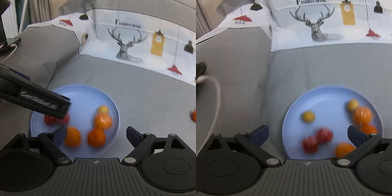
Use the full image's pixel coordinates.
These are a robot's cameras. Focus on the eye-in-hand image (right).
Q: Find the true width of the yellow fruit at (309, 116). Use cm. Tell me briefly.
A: The yellow fruit at (309, 116) is approximately 2.6 cm in width.
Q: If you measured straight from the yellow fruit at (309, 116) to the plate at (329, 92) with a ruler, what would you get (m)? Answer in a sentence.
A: The real-world distance between the yellow fruit at (309, 116) and the plate at (329, 92) is approximately 0.075 m.
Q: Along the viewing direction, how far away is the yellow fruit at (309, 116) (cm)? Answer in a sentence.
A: Measured from the camera, the yellow fruit at (309, 116) is 24.3 cm away.
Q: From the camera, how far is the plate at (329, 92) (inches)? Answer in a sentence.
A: From where the picture was taken, the plate at (329, 92) is about 10.8 in away.
